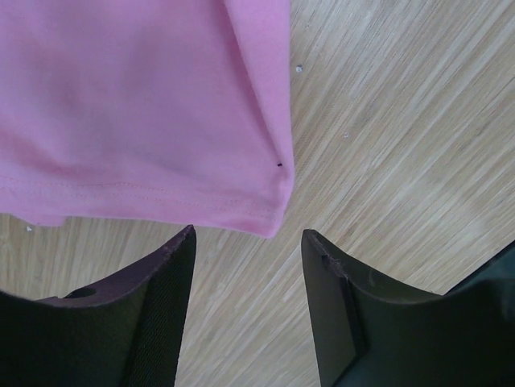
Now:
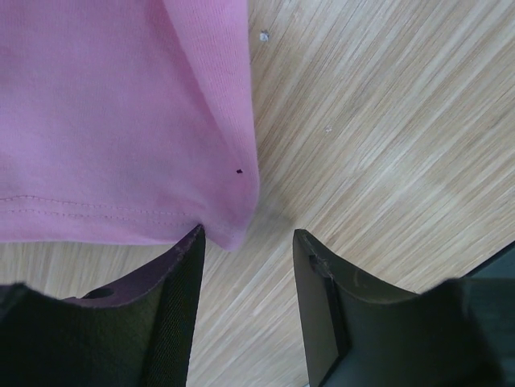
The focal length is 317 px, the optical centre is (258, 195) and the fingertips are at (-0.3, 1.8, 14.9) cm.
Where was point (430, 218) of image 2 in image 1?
[435, 213]
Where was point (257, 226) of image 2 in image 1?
[289, 215]
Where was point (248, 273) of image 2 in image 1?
[280, 258]
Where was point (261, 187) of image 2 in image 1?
[295, 179]
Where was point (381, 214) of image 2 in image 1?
[392, 208]
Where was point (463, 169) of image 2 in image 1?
[459, 170]
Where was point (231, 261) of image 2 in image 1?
[267, 246]
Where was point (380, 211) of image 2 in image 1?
[391, 205]
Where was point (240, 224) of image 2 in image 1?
[278, 210]
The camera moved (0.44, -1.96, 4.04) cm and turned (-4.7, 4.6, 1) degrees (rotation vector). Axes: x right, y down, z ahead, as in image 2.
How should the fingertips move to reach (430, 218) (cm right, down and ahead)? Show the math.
In image 1: (435, 213)
Lens distortion: small
Without the rotation = (435, 213) rotated by (4.7, -4.6, -1) degrees = (403, 184)
Parallax in y = 184 - 218 = -34 px
Pixels from centre = 184 - 195 = -11 px
Depth = (focal length * move down - pixels from centre * move ahead) / parallax = (317 * (-1.96) - (-11) * 4.04) / (-34) = (-621.32 - (-44.44)) / (-34) = -576.88 / (-34) = 17.0 cm
Right of the camera: about 9.4 cm
Down from the camera: about 1.2 cm
Offset = (right, down, depth) - fingertips = (9.4, 1.2, 17.0) - (-0.3, 1.8, 14.9) = (9.7, -0.6, 2.1) cm
Between the fingers? no
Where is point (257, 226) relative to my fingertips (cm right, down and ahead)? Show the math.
In image 1: (289, 215)
Lens distortion: small
Without the rotation = (289, 215) rotated by (4.7, -4.6, -1) degrees = (264, 189)
Parallax in y = 189 - 226 = -37 px
Pixels from centre = 189 - 195 = -6 px
Depth = (focal length * move down - pixels from centre * move ahead) / parallax = (317 * (-1.96) - (-6) * 4.04) / (-37) = (-621.32 - (-24.24)) / (-37) = -597.08 / (-37) = 16.1 cm
Right of the camera = (x - centre x) * depth / focal length = (257 - 258) * 16.1 / 317 = -0.1 cm
Down from the camera = (y - centre y) * depth / focal length = (226 - 195) * 16.1 / 317 = 1.6 cm
Offset = (right, down, depth) - fingertips = (-0.1, 1.6, 16.1) - (-0.3, 1.8, 14.9) = (0.2, -0.2, 1.2) cm
Between the fingers? maybe
